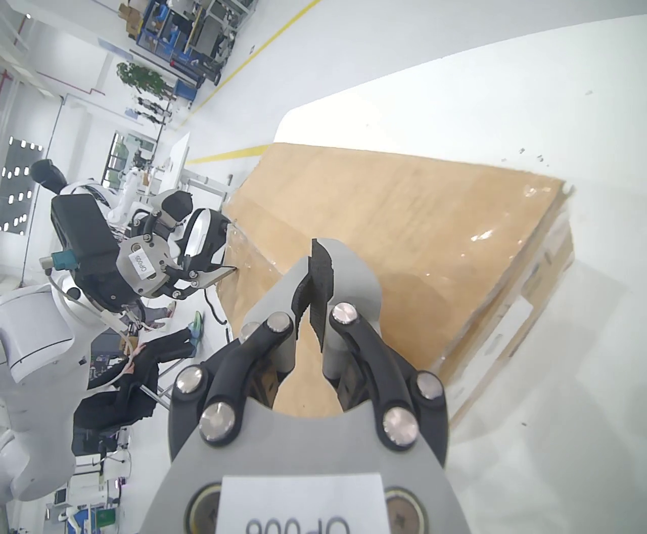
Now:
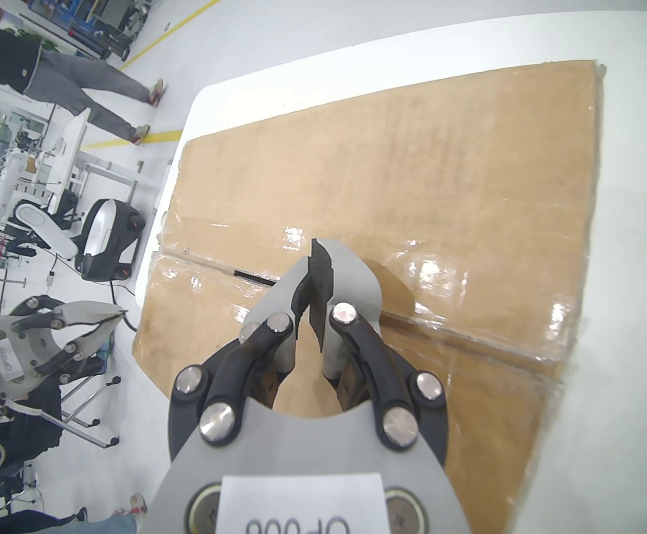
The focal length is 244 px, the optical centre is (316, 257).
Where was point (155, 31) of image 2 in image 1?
[242, 55]
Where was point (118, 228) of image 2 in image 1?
[211, 233]
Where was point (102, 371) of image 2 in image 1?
[192, 355]
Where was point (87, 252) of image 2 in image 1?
[187, 253]
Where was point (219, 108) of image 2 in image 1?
[302, 130]
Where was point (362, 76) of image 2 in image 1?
[449, 92]
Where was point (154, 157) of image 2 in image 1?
[241, 170]
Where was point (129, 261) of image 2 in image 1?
[219, 262]
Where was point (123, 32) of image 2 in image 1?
[214, 59]
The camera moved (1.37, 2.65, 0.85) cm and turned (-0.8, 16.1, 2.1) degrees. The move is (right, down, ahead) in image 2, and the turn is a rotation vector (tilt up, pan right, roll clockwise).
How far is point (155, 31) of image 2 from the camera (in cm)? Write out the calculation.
Same point in image 1: (242, 55)
Lens distortion: too large to triangulate
Estimated depth ≈ 272.4 cm
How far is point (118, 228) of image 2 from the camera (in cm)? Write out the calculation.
Same point in image 1: (211, 233)
Lens distortion: small
Corrected for the turn = (211, 233) rotated by (0.8, -16.1, -2.1) degrees = (114, 231)
Disparity in x = 114 - 118 = -4 px, too small to triangulate
Estimated depth ≈ 175.9 cm
